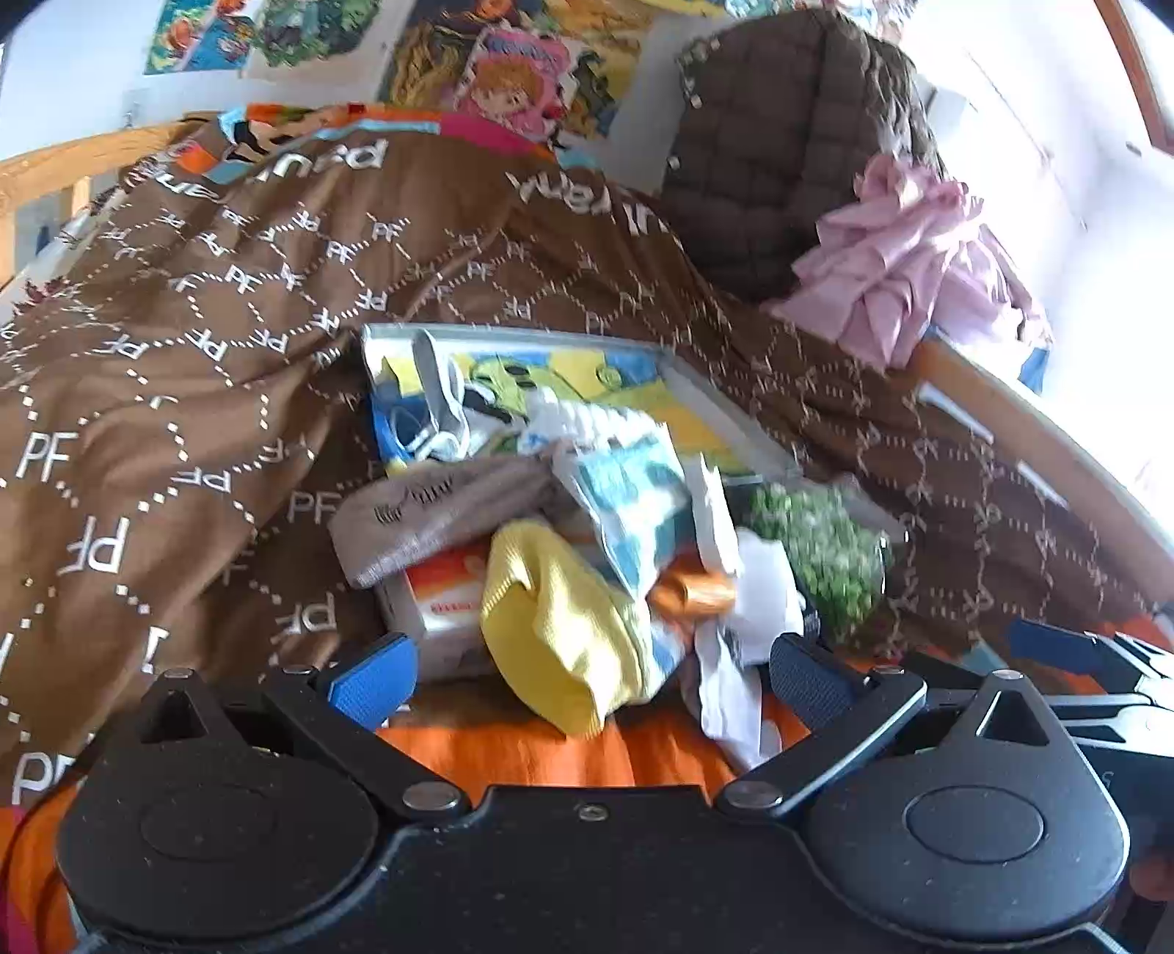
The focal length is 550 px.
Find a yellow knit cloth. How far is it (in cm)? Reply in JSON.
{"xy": [560, 641], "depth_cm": 22.9}
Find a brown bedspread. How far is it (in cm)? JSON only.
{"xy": [185, 439], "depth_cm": 23.3}
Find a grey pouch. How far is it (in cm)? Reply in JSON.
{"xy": [430, 508], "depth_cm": 24.5}
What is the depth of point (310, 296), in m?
0.448
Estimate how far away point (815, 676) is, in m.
0.111
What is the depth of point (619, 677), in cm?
24.3
